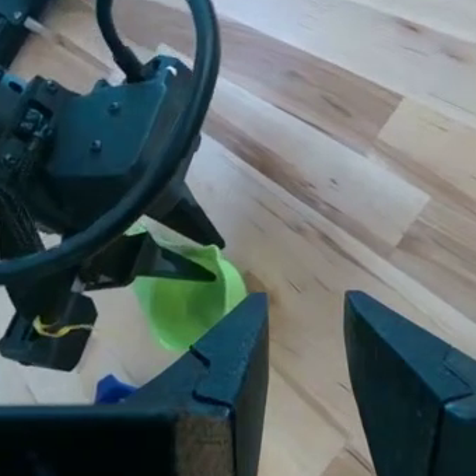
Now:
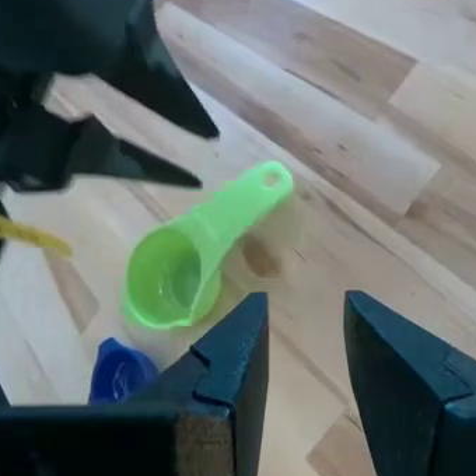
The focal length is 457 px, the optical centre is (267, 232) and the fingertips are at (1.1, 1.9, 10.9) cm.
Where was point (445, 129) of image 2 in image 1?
[433, 162]
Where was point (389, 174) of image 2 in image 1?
[381, 207]
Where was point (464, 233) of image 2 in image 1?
[455, 263]
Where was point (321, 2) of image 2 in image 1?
[310, 42]
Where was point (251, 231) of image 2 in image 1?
[247, 264]
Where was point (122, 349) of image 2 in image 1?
[120, 386]
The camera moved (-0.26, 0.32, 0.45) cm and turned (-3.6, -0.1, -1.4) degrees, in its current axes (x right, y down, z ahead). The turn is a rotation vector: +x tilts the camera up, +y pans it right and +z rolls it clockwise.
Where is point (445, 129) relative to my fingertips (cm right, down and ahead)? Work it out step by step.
In image 1: (433, 162)
Lens distortion: small
Corrected for the turn = (433, 162) rotated by (3.6, 0.1, 1.4) degrees = (438, 136)
Parallax in x = 438 - 445 = -7 px, too small to triangulate
Depth ≈ 25.2 cm
Right of the camera = (x - centre x) · depth / focal length = (445 - 267) · 25.2 / 457 = 9.8 cm
Down from the camera = (y - centre y) · depth / focal length = (129 - 232) · 25.2 / 457 = -5.7 cm
From the fingertips = (right, down, depth) - fingertips = (9.8, -5.7, 25.2) - (1.1, 1.9, 10.9) = (8.7, -7.6, 14.3) cm
Would the fingertips close on that exact spot? no
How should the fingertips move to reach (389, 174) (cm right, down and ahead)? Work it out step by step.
In image 1: (381, 207)
Lens distortion: small
Corrected for the turn = (381, 207) rotated by (3.6, 0.1, 1.4) degrees = (383, 181)
Parallax in y = 181 - 174 = 7 px, too small to triangulate
Depth ≈ 26.3 cm
Right of the camera = (x - centre x) · depth / focal length = (389 - 267) · 26.3 / 457 = 7.0 cm
Down from the camera = (y - centre y) · depth / focal length = (174 - 232) · 26.3 / 457 = -3.3 cm
From the fingertips = (right, down, depth) - fingertips = (7.0, -3.3, 26.3) - (1.1, 1.9, 10.9) = (5.9, -5.2, 15.4) cm
Would the fingertips close on that exact spot? no
